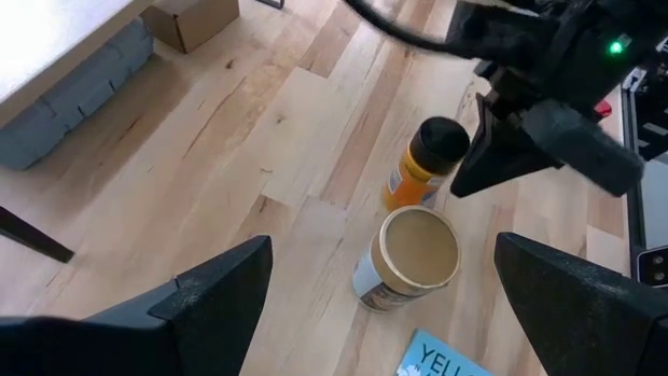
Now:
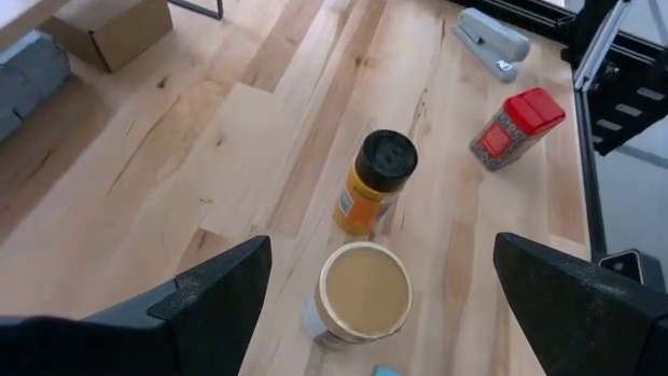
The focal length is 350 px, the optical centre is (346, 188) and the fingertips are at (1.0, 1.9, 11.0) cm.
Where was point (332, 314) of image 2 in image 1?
[391, 265]
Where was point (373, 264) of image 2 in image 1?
[426, 225]
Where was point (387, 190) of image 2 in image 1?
[437, 171]
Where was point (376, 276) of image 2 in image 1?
[429, 237]
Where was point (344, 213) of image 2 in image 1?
[391, 191]
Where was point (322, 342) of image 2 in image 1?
[371, 299]
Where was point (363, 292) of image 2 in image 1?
[417, 249]
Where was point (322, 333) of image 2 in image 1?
[374, 287]
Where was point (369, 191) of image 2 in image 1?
[419, 171]
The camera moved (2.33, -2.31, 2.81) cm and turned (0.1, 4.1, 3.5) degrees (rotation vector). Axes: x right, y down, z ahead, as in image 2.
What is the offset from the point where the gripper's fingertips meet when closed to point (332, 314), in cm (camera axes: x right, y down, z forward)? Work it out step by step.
Match in image 1: (391, 265)
Lens distortion: small
Without the rotation = (391, 265) rotated by (-0.1, -4.1, -3.5) degrees = (370, 263)
Shift in y = 263 - 314 = -51 px
Pixels from centre = 263 - 188 = 75 px
Depth = (focal length · move down - pixels from centre · move ahead) / shift = (350 · (-2.31) - 75 · 2.81) / (-51) = (-808.5 - 210.75) / (-51) = -1019.25 / (-51) = 20.0 cm
Right of the camera = (x - centre x) · depth / focal length = (332 - 346) · 20.0 / 350 = -0.8 cm
Down from the camera = (y - centre y) · depth / focal length = (314 - 188) · 20.0 / 350 = 7.2 cm
Offset = (right, down, depth) - fingertips = (-0.8, 7.2, 20.0) - (1.0, 1.9, 11.0) = (-1.8, 5.3, 9.0) cm
If I closed now, would that point be between the fingertips? no
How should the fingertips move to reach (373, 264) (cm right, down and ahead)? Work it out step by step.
Match in image 1: (426, 225)
Lens distortion: small
Without the rotation = (426, 225) rotated by (-0.1, -4.1, -3.5) degrees = (402, 221)
Shift in y = 221 - 264 = -43 px
Pixels from centre = 221 - 188 = 33 px
Depth = (focal length · move down - pixels from centre · move ahead) / shift = (350 · (-2.31) - 33 · 2.81) / (-43) = (-808.5 - 92.73) / (-43) = -901.23 / (-43) = 21.0 cm
Right of the camera = (x - centre x) · depth / focal length = (373 - 346) · 21.0 / 350 = 1.6 cm
Down from the camera = (y - centre y) · depth / focal length = (264 - 188) · 21.0 / 350 = 4.6 cm
Offset = (right, down, depth) - fingertips = (1.6, 4.6, 21.0) - (1.0, 1.9, 11.0) = (0.6, 2.7, 10.0) cm
If I closed now, would that point be between the fingertips? no
